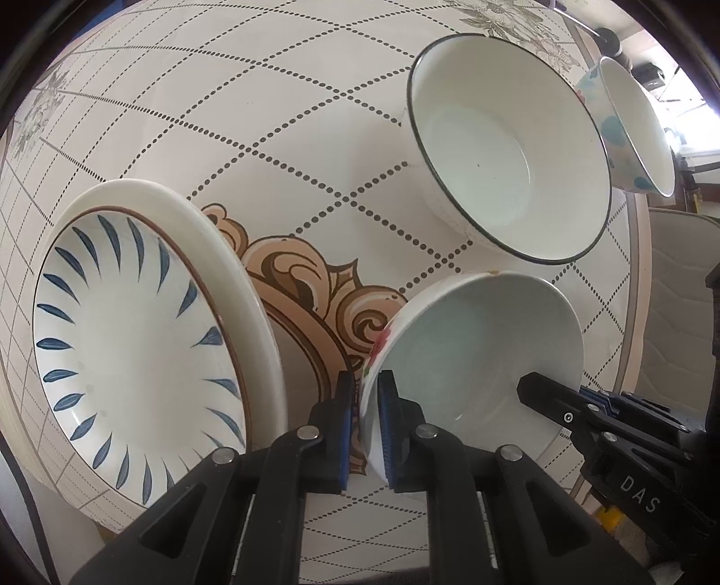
Give me the depth of the small white bowl located at (473, 355). (in inches) Round it. -> approximately 6 in
What's the as-the-crow-flies distance from the spot at pixel (314, 71) to the spot at pixel (513, 422) in inches? Round it. -> approximately 9 in
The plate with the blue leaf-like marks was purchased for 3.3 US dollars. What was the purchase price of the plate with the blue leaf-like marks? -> 3.3 US dollars
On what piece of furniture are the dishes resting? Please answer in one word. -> Table
Camera-to-larger white bowl located at (508, 149) range in inches? Round it. -> approximately 5 in
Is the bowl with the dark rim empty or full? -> Empty
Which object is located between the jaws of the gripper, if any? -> The rim of a white bowl
In three-dimensional space, how far apart are the plate located at (134, 333) and the small white bowl located at (473, 355) in inches? Round it. -> approximately 7 in
